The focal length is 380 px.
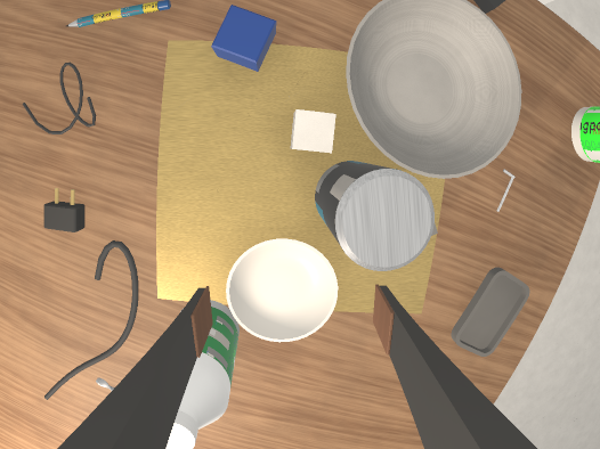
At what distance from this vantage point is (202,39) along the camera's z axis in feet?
1.01

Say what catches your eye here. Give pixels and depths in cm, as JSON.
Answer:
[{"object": "cube", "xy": [313, 131], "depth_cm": 30.2}, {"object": "hex key", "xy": [508, 188], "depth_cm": 35.7}, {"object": "bottle", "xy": [207, 382], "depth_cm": 24.5}, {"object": "block", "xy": [244, 38], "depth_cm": 27.5}, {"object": "can", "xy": [375, 213], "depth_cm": 22.7}, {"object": "plug", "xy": [64, 214], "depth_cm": 30.9}]

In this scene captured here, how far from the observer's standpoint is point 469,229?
14.39 inches

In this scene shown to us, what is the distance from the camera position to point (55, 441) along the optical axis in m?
0.39

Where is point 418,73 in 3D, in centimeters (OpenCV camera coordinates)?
(11.1, -14.2, 32.4)

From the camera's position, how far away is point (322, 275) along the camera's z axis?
35.0 centimetres

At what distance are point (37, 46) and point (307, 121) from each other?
29.3 centimetres

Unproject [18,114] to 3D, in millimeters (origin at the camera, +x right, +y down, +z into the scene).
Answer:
(-291, -117, 306)

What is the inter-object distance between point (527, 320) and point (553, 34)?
1.121 ft

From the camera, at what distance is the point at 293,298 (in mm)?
361

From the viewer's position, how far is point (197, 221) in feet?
1.12

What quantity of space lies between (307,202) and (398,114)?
11.8 centimetres

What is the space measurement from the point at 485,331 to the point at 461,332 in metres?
0.04

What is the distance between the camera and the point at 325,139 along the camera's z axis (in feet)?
1.00

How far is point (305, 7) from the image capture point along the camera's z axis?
310 mm
